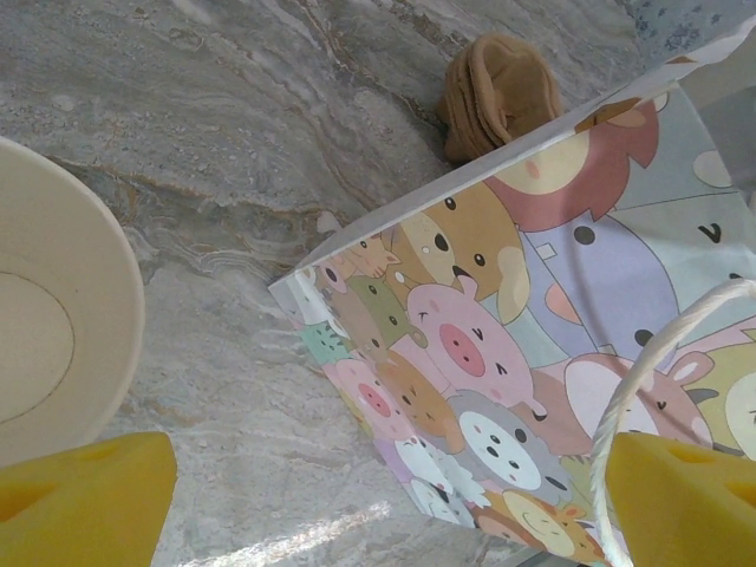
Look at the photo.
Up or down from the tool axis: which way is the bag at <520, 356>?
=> down
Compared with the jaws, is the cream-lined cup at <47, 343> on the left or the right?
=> left
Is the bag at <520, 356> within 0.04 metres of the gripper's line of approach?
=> Nope
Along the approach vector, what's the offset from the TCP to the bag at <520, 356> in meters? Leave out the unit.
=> 0.077
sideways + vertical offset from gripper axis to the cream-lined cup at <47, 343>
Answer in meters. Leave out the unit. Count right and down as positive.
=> -0.140, 0.031
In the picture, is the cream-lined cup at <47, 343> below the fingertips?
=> Nope
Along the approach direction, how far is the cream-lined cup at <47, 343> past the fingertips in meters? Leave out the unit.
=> 0.089
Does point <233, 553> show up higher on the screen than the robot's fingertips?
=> Nope
